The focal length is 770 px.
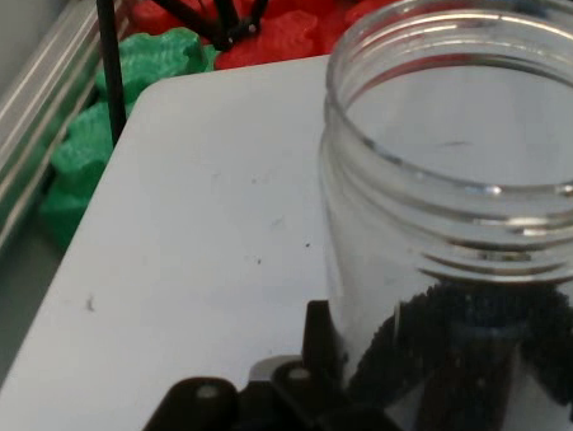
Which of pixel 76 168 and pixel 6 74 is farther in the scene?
pixel 6 74

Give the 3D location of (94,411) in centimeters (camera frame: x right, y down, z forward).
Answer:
(-11.8, 12.1, 48.2)

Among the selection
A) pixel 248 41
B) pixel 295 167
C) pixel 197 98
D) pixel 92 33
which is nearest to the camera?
pixel 295 167

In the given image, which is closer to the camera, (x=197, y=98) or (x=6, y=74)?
(x=197, y=98)

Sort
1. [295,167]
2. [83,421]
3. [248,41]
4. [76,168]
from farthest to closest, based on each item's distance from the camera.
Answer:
[248,41], [76,168], [295,167], [83,421]

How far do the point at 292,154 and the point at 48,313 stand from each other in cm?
22.6

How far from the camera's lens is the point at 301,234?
0.56 m

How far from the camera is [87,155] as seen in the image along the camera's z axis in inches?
32.00

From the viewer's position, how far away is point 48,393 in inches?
19.81

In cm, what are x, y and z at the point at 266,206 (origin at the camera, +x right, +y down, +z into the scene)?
(-1.6, -0.7, 59.4)

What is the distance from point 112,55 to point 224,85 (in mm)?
115

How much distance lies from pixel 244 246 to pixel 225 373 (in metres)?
0.11

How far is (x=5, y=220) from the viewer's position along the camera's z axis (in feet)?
2.50

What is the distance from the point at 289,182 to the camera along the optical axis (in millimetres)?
610

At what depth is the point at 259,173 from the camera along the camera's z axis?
627 millimetres

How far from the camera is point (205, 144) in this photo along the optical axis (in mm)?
679

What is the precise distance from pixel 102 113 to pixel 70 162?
3.11 inches

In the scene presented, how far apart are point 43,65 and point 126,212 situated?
363 mm

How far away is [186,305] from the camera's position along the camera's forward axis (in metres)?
0.53

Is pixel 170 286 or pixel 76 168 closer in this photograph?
pixel 170 286

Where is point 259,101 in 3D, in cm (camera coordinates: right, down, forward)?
(-2.5, -10.6, 71.2)

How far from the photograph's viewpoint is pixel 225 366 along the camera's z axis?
48.4 cm

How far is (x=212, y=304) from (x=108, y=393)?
8.8 centimetres
